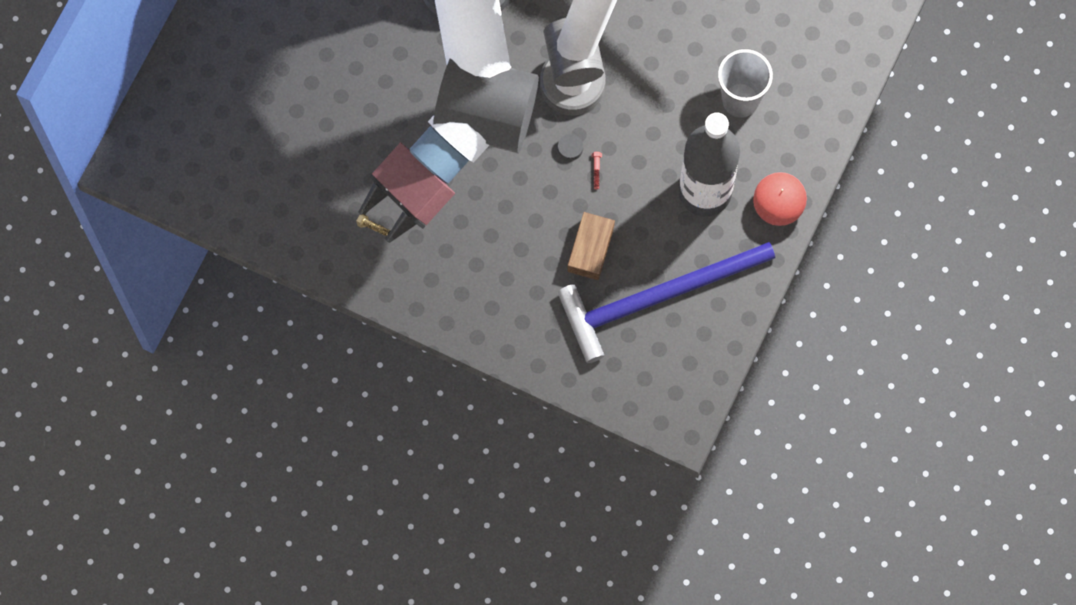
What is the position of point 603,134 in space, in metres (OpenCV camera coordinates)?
(0.094, -0.241, 4.422)

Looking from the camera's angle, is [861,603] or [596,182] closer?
[596,182]

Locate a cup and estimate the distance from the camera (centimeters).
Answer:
[744,81], 443.0 centimeters

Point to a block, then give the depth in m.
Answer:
(591,246), 4.343 m

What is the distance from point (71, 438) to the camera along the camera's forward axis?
5.267 meters

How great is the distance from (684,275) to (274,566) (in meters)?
1.185

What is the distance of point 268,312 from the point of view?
5326 millimetres

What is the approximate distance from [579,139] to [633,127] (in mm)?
83

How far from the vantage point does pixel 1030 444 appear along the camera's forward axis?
526.3 centimetres

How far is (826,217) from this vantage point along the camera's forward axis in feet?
17.621

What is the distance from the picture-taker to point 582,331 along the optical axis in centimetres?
431.7

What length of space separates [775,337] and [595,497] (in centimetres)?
42.0

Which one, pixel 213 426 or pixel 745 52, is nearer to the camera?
pixel 745 52

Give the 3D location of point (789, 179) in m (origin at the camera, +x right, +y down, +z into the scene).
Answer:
(0.355, -0.174, 4.338)

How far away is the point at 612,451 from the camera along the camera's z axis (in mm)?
5260

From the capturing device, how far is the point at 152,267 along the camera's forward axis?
16.518 ft

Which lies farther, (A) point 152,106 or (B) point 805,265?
(B) point 805,265

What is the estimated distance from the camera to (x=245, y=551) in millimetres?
5215

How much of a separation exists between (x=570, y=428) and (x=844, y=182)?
652mm
